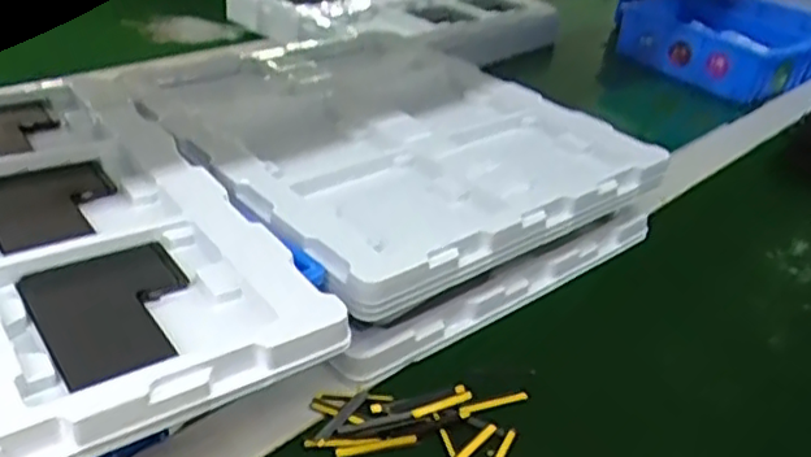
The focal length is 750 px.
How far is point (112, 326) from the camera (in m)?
0.32
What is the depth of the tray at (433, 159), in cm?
56.9
